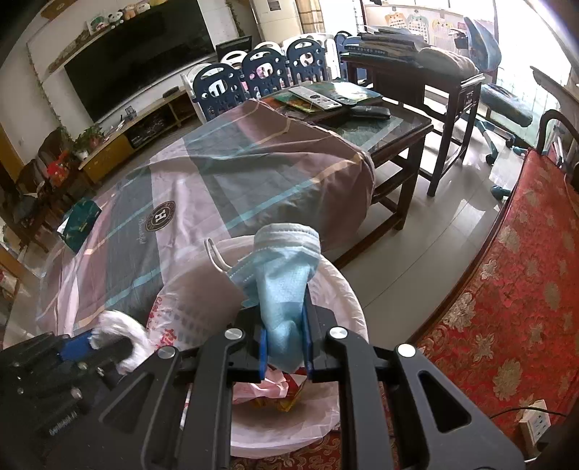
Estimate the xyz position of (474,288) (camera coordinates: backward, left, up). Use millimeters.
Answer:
(-269, -317, -92)

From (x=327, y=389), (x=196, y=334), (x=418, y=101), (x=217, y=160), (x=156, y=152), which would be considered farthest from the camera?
(x=156, y=152)

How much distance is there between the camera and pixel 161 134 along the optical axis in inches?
83.29

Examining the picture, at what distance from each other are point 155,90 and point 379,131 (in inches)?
107.36

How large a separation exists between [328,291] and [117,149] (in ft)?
8.397

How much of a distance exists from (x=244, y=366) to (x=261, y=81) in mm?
1823

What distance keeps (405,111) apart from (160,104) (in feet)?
7.662

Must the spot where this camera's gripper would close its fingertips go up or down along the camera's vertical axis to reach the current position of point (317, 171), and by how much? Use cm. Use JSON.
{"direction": "up", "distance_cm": 14.4}

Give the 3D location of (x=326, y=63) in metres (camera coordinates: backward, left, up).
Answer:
(-1.488, -0.344, 1.488)

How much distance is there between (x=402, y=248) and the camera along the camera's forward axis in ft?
2.441

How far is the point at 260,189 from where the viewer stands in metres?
0.375

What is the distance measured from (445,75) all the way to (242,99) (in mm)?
1420

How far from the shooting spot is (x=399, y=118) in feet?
1.477

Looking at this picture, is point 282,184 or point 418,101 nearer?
point 282,184

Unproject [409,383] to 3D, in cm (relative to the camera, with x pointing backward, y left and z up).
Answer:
(-4.7, -3.6, -4.4)

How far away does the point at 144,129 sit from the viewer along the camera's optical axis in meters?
1.838

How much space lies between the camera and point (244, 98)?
1456 millimetres

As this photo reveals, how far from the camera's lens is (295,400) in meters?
0.264

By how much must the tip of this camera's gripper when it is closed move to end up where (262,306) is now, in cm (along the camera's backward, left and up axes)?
(4.2, 1.1, 0.7)

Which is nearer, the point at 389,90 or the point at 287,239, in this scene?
the point at 287,239

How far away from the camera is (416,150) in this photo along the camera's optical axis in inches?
20.09

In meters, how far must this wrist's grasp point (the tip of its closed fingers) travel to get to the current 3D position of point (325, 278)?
0.134

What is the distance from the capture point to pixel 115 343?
110mm

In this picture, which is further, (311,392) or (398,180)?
(398,180)

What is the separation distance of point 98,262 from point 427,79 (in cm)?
111.2

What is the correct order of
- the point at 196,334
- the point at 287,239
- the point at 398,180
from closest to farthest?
the point at 287,239 < the point at 196,334 < the point at 398,180

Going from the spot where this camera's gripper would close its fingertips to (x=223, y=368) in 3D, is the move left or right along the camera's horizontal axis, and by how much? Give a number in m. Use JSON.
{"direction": "left", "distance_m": 0.021}
